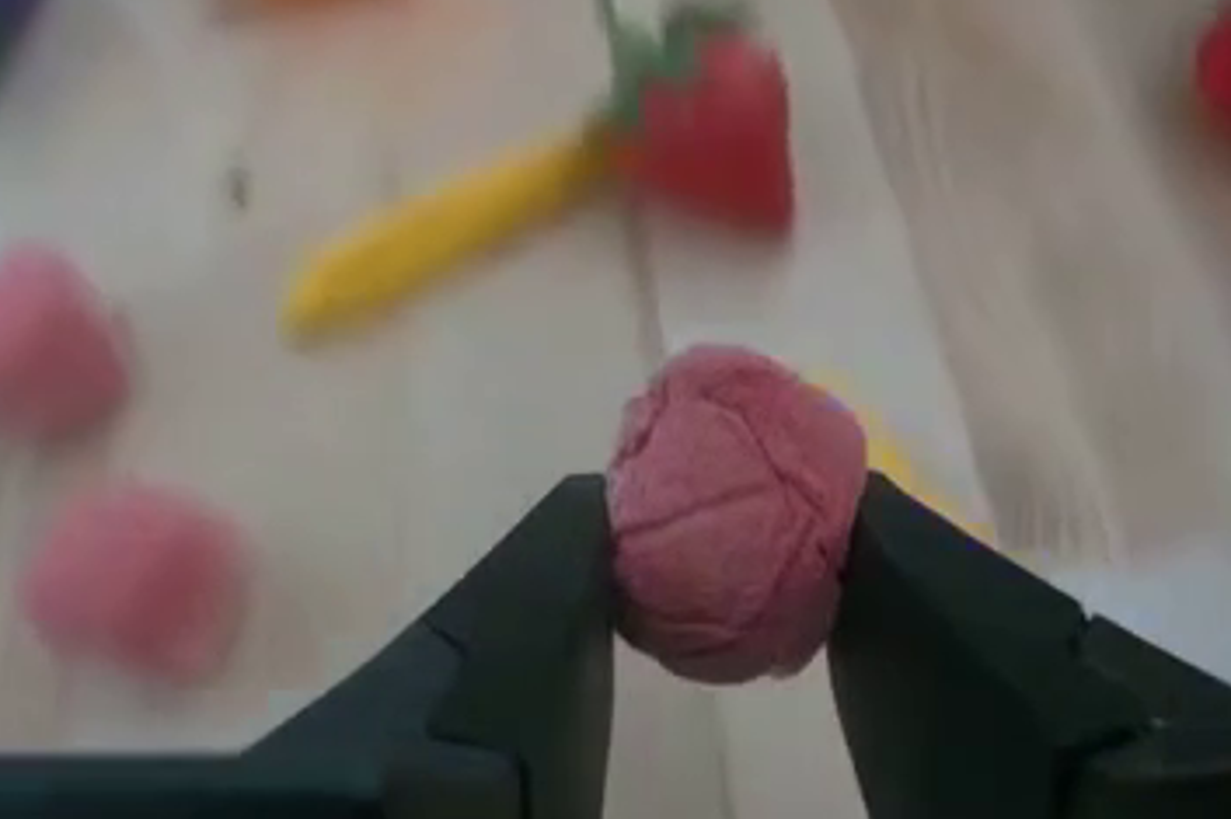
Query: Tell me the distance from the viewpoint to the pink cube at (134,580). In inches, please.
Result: Approximately 5.9 inches
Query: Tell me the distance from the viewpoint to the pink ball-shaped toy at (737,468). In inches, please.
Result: Approximately 3.6 inches
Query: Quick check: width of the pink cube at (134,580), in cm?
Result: Approximately 3.0 centimetres
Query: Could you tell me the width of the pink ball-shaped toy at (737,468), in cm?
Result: Approximately 2.0 centimetres
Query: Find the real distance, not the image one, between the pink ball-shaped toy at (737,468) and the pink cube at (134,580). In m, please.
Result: Approximately 0.097 metres
